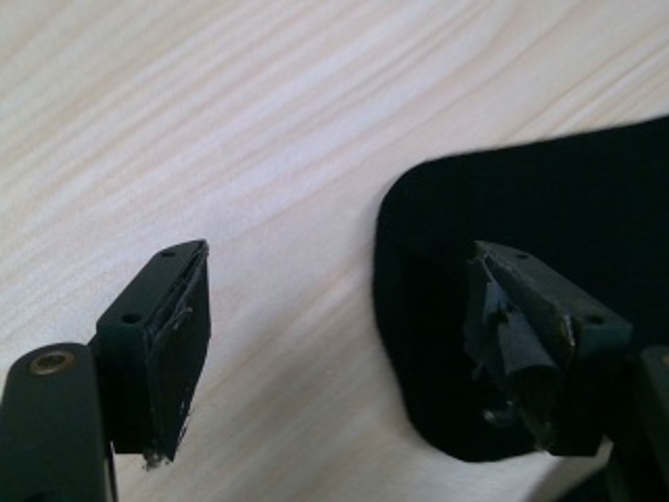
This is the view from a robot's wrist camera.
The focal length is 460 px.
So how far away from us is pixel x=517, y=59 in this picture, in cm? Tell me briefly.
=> The estimated depth of pixel x=517, y=59 from the camera is 15.5 cm.
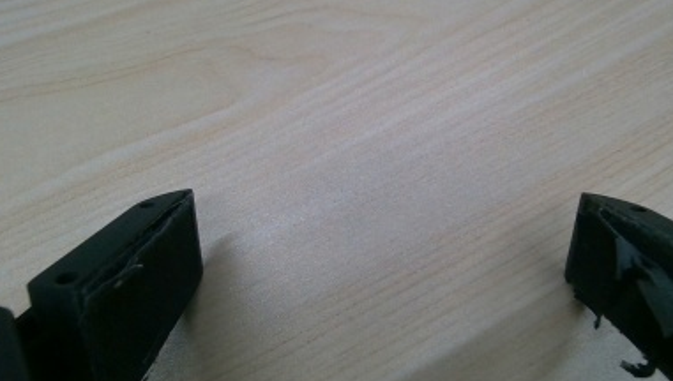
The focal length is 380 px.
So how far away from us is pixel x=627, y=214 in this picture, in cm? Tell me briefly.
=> The estimated depth of pixel x=627, y=214 from the camera is 7.3 cm.
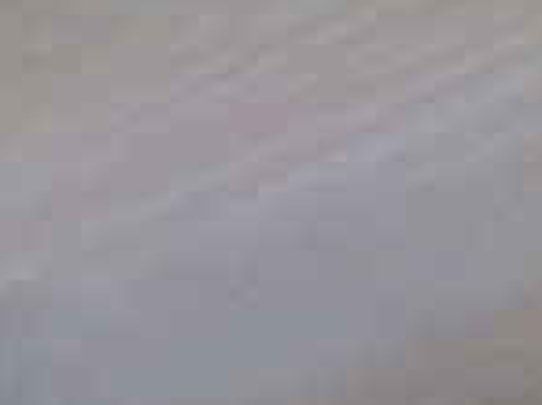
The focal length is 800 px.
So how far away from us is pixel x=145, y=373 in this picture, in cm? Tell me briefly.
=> The estimated depth of pixel x=145, y=373 from the camera is 11.9 cm.
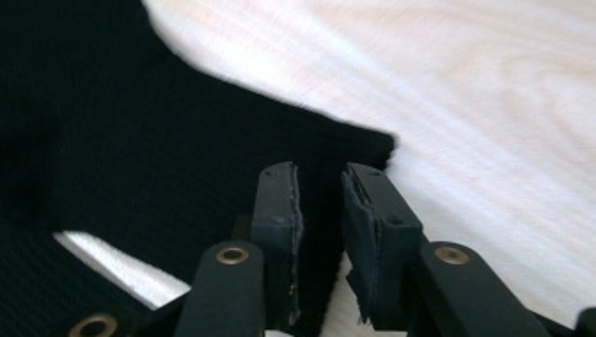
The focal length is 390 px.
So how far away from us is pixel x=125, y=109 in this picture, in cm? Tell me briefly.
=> The estimated depth of pixel x=125, y=109 from the camera is 15.1 cm.
